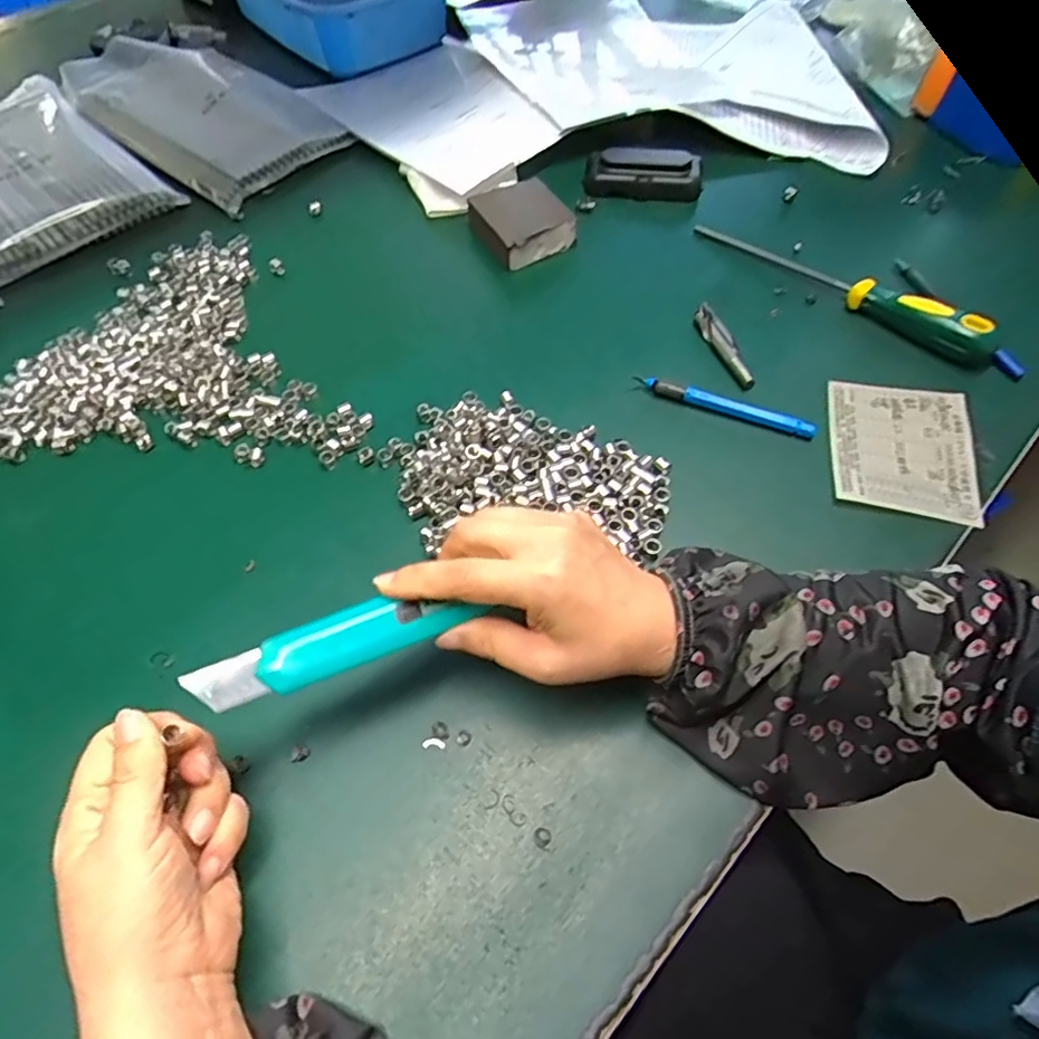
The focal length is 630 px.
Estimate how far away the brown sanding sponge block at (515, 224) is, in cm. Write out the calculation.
Edge pixels: (480, 240), (564, 204)
Actual size parallel to the image plane ≈ 7.8 cm
Size in pixels = √((564 − 480)² + (240 − 204)²) = 91 px
Distance = focal length × actual size / size in pixels = 630 × 7.8 / 91 = 54.0 cm
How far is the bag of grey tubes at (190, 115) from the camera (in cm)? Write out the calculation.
Edge pixels: (60, 68), (354, 139)
Actual size parallel to the image plane ≈ 31.6 cm
Size in pixels = √((354 − 60)² + (139 − 68)²) = 302 px
Distance = focal length × actual size / size in pixels = 630 × 31.6 / 302 = 65.9 cm
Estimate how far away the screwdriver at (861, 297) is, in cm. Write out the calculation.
Edge pixels: (694, 230), (999, 352)
Actual size parallel to the image plane ≈ 25.5 cm
Size in pixels = √((999 − 694)² + (352 − 230)²) = 328 px
Distance = focal length × actual size / size in pixels = 630 × 25.5 / 328 = 49.0 cm
